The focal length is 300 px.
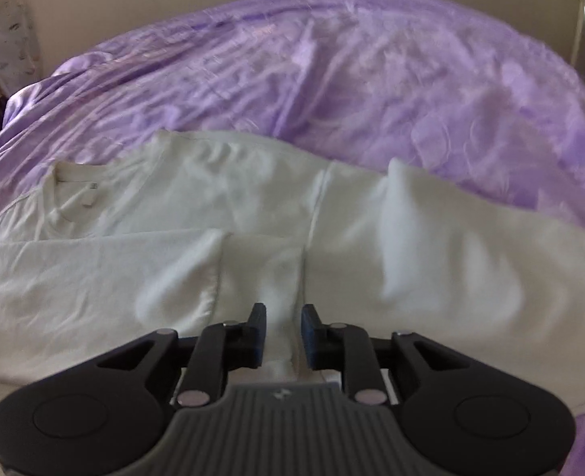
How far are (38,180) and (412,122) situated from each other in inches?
18.75

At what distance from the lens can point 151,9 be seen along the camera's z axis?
3.800 feet

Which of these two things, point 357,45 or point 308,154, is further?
point 357,45

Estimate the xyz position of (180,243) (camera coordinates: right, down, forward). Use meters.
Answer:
(-0.086, 0.004, 0.222)

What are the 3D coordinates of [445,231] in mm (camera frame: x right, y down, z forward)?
(98, -4, 177)

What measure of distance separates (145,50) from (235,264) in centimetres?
64.7

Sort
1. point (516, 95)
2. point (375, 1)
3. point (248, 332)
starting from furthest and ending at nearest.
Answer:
1. point (375, 1)
2. point (516, 95)
3. point (248, 332)

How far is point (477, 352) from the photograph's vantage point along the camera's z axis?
5.30 inches

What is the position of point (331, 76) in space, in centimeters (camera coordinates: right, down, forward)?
(4.8, -19.5, 32.7)

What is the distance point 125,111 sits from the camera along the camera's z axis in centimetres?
36.5

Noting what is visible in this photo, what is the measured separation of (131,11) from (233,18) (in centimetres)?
111.1

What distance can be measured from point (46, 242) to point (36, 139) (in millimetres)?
279

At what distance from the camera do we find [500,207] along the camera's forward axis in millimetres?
195

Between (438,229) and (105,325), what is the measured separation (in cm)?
24.5

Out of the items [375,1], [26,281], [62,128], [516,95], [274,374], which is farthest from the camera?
[375,1]

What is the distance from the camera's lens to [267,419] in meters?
0.049

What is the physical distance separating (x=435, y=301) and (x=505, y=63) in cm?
41.0

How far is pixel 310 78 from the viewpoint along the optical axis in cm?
32.1

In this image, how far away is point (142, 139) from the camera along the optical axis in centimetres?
31.5

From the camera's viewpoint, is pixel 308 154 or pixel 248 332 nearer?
pixel 248 332

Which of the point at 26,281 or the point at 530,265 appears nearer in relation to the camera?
the point at 530,265

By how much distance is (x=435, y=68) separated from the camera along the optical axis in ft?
1.056

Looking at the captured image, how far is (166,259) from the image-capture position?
0.216 metres
